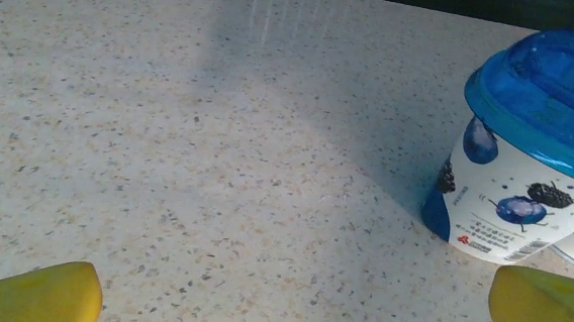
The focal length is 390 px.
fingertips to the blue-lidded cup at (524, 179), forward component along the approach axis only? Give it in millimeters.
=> Estimated 84mm.
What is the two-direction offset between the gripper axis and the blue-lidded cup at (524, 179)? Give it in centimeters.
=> Move 10.4cm to the right and 2.2cm down.
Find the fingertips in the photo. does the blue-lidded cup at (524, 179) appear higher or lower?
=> The blue-lidded cup at (524, 179) is higher in the photo.
